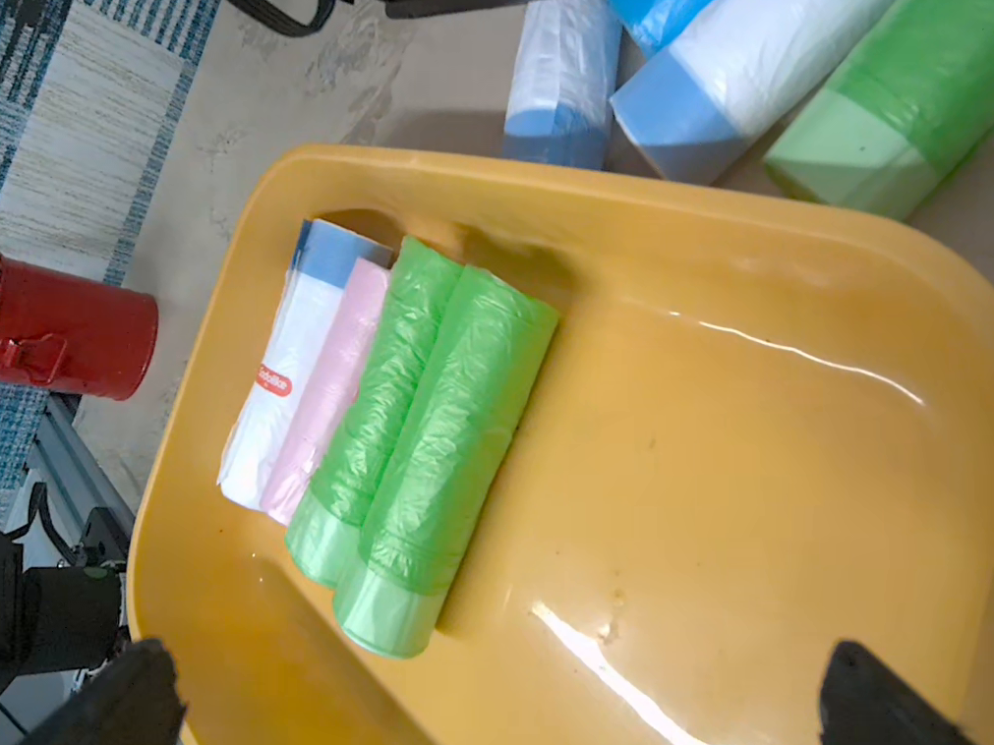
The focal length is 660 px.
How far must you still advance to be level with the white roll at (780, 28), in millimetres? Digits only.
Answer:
175
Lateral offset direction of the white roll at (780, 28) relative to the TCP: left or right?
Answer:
right
